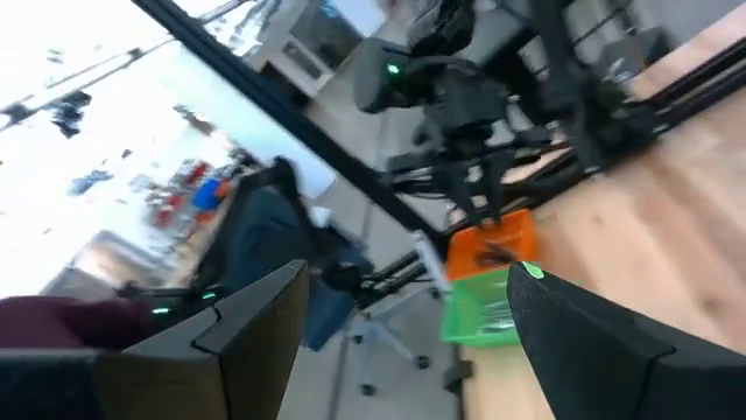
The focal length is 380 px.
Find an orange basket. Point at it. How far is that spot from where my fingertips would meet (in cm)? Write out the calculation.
Where the fingertips would meet: pixel (410, 277), depth ≈ 10.9 cm
Orange basket: pixel (514, 235), depth ≈ 65.1 cm
Ahead = object depth − fingertip depth = 65.1 − 10.9 = 54.2 cm
Right of the fingertips ≈ 23.2 cm
Down from the fingertips ≈ 2.0 cm
Total distance = √(ahead² + right² + down²) = √(54.2² + 23.2² + 2.0²) = 59.0 cm
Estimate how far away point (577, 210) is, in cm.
62.5
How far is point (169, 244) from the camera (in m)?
4.35
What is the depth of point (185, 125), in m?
4.57
